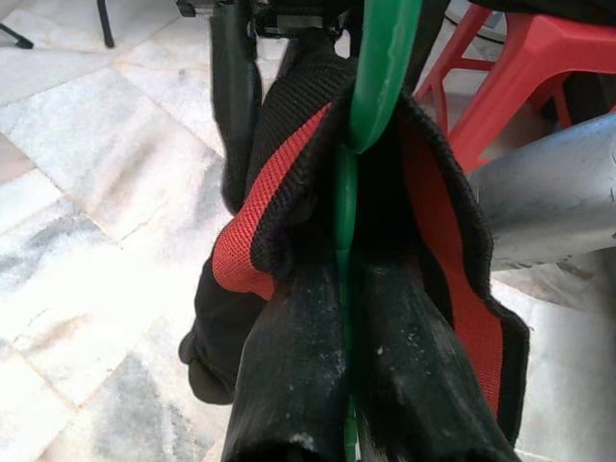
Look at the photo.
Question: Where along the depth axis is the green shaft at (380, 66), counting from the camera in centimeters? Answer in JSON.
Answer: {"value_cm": 5.7}

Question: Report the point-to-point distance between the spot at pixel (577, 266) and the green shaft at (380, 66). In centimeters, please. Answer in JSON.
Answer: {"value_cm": 106.3}

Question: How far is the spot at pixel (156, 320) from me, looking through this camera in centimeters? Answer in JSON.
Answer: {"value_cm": 78.3}

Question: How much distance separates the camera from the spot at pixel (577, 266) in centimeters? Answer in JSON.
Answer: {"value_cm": 90.9}

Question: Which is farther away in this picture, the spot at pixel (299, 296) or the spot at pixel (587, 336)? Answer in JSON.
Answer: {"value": "spot at pixel (587, 336)"}

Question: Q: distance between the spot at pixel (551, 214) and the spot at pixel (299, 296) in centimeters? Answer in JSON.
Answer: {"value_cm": 30.5}

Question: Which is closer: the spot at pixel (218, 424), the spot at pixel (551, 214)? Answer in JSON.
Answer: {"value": "spot at pixel (551, 214)"}

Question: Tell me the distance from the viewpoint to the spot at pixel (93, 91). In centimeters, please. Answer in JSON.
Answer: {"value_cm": 99.6}

